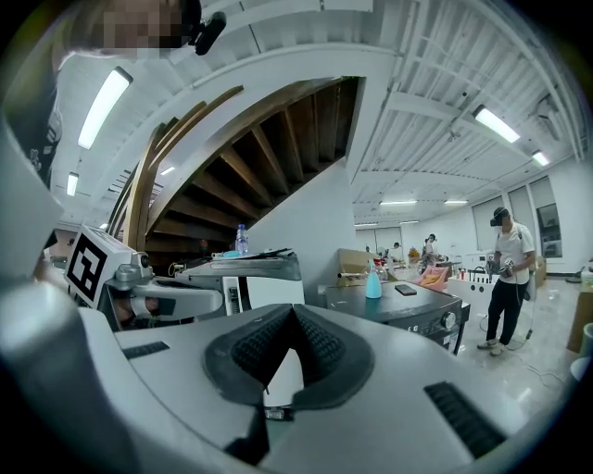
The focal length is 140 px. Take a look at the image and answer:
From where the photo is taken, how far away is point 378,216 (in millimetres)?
4313

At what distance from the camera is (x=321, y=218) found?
193.1 centimetres

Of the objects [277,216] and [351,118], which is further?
[277,216]

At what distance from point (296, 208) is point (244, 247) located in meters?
1.24

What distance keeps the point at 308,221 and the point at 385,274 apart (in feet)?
3.83

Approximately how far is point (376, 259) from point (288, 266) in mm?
915

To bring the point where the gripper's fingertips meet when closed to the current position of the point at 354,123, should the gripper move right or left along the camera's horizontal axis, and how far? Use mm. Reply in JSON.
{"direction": "right", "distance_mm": 666}

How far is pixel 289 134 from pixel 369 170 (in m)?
2.12

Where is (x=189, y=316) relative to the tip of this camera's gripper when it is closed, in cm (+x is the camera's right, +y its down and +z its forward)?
(-9.8, 2.7, 0.1)

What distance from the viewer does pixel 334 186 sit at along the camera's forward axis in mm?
1974

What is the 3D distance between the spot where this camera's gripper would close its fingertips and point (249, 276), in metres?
0.55

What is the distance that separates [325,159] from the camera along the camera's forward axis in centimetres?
188.3

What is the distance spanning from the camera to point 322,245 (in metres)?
1.90

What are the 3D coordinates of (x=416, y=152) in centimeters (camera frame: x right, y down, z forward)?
(207.0, -142.6, 174.6)

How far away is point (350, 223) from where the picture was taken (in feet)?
6.34

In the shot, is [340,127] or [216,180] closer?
[216,180]

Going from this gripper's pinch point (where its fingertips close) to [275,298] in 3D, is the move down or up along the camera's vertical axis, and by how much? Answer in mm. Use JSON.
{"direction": "down", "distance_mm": 238}

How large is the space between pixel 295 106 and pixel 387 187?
3215 mm

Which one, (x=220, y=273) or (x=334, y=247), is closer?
(x=220, y=273)

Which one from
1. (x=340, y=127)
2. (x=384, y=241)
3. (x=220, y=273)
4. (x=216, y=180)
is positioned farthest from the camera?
(x=384, y=241)

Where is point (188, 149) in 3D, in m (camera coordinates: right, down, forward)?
(-0.807, -0.646, 0.802)

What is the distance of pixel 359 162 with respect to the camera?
6.180 ft

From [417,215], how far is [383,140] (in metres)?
4.04

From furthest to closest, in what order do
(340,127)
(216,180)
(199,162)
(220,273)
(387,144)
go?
(387,144), (340,127), (216,180), (199,162), (220,273)

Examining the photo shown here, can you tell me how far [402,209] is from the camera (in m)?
3.90

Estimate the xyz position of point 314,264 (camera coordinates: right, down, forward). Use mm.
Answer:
(255, 398, 1875)

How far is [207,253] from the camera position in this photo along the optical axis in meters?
1.41
